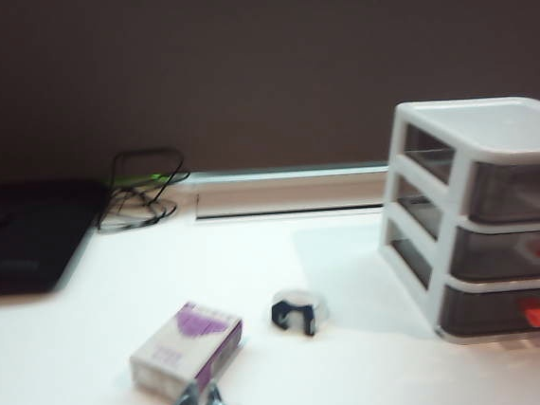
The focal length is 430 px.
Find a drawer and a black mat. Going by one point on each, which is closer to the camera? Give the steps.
Drawer: pixel (426, 190), depth ~ 35.4 cm
Black mat: pixel (0, 238), depth ~ 49.8 cm
Depths: 35.4 < 49.8
Closer: drawer
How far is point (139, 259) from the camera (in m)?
0.491
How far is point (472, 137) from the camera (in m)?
0.301
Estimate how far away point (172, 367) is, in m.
0.296
